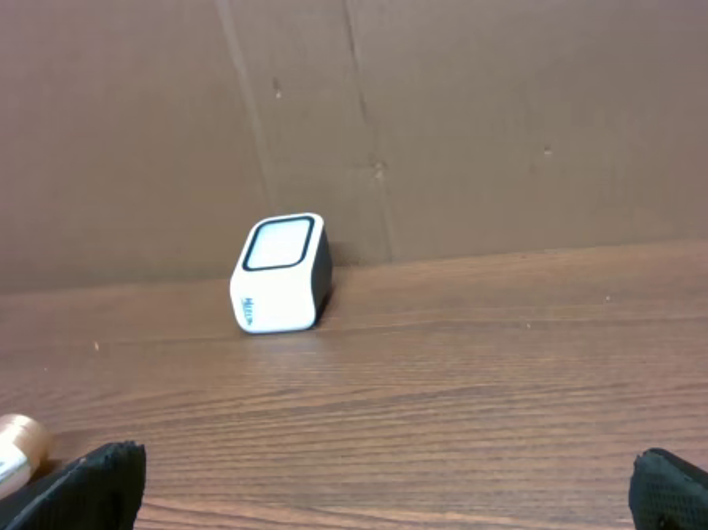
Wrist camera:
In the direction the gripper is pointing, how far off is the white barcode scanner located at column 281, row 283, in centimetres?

Still 39.8 centimetres.

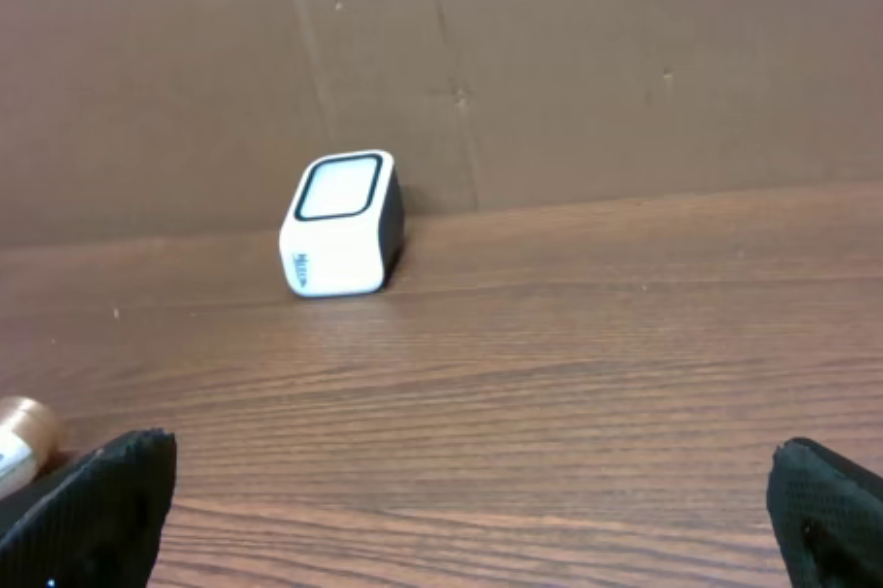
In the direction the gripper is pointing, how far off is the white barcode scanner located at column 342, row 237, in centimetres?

Still 39.7 centimetres.

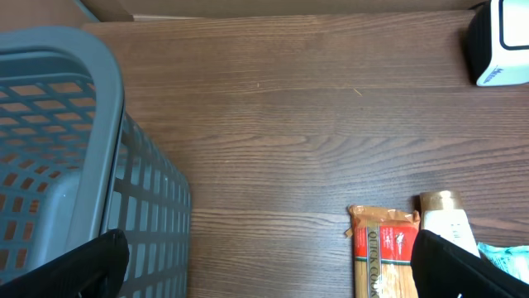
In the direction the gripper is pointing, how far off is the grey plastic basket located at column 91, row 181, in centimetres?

Still 5.4 centimetres.

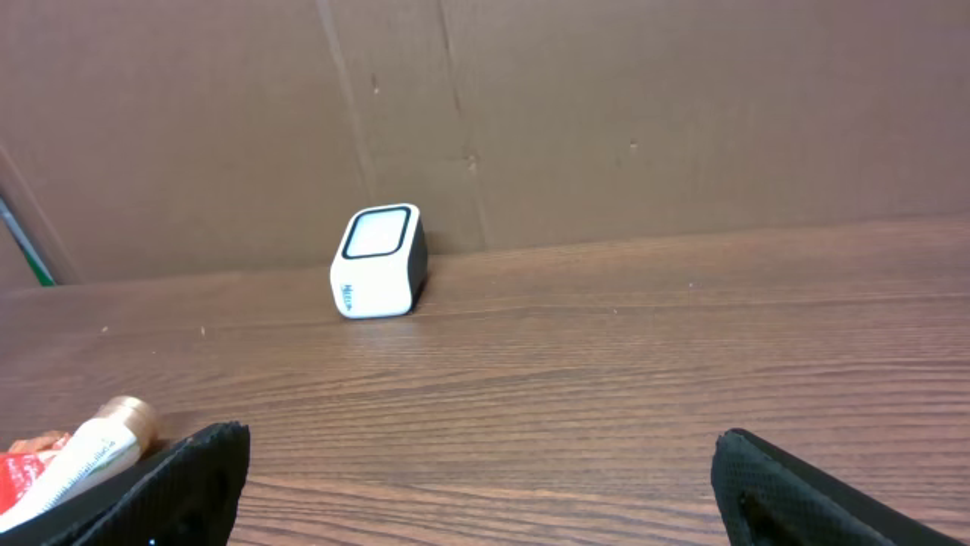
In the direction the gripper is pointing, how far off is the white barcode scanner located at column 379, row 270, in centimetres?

Still 39.8 centimetres.

